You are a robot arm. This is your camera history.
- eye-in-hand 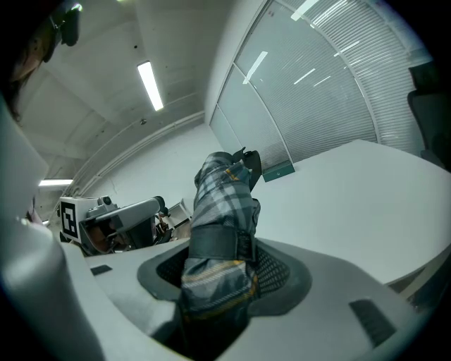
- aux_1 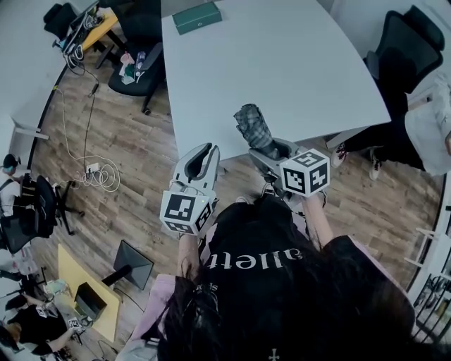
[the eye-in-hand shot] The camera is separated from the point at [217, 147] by 2.98 metres.
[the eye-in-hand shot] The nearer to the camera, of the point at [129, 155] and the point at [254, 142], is the point at [254, 142].
